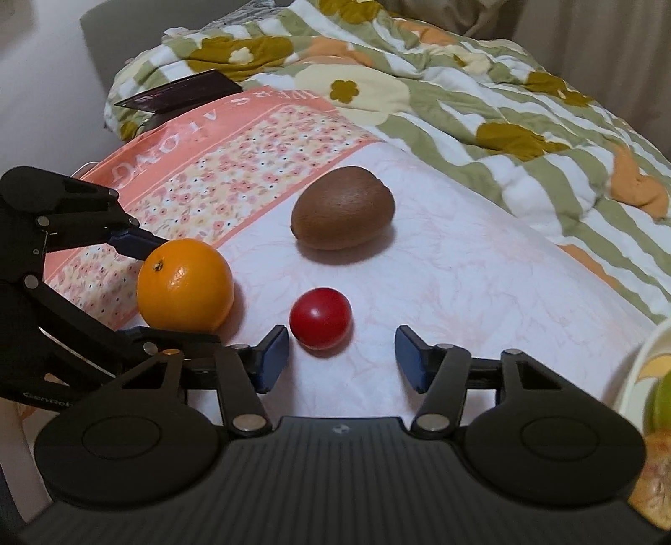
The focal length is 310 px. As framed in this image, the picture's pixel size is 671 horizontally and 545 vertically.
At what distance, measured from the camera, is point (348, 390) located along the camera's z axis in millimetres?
152

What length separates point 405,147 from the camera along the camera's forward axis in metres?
0.52

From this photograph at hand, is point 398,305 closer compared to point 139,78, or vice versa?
point 398,305

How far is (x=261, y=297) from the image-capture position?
7.28 inches

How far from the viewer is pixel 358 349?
0.539ft

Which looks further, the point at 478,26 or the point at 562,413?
the point at 478,26

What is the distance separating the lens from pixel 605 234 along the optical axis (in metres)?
0.43

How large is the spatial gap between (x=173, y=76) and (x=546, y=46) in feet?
4.27

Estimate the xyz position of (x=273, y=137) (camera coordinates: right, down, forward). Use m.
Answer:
(-0.062, -0.113, 0.273)

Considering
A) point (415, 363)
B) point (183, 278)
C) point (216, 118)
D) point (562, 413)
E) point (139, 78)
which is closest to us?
point (562, 413)

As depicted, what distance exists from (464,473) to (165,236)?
24.1cm

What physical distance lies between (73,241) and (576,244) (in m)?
0.59

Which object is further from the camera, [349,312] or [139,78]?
[139,78]

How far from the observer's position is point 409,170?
238 millimetres

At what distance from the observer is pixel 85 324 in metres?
0.09

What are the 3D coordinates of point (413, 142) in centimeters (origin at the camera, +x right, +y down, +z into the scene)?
(13.3, -20.8, 52.7)

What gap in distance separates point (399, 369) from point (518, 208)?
0.38 m

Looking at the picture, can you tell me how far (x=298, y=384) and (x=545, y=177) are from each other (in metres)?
0.48

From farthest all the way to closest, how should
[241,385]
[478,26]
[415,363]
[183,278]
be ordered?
1. [478,26]
2. [183,278]
3. [415,363]
4. [241,385]

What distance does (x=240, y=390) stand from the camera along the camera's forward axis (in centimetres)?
7.0

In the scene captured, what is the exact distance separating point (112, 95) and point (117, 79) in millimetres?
59

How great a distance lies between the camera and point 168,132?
280 mm

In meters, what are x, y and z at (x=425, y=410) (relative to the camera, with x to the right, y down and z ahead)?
(0.019, 0.034, 0.062)
